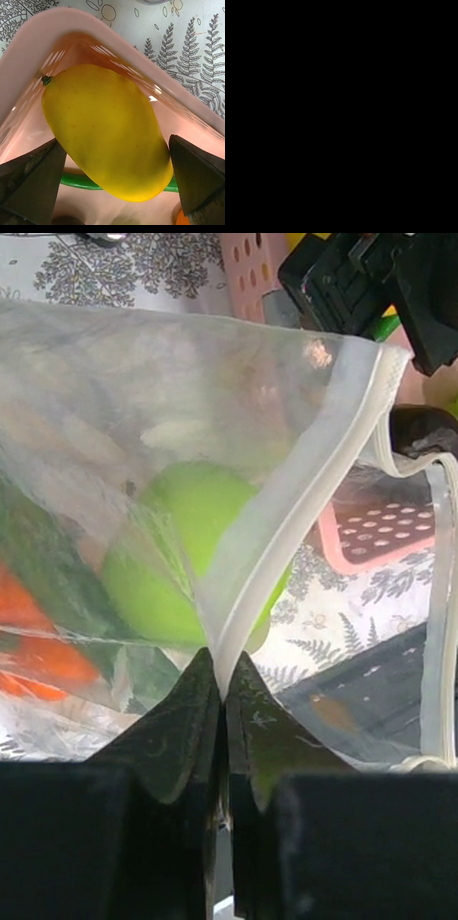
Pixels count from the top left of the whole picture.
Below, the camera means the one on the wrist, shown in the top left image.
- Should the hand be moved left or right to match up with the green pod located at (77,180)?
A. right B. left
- B. left
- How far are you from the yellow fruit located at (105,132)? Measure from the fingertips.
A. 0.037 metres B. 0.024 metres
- A. 0.037 metres
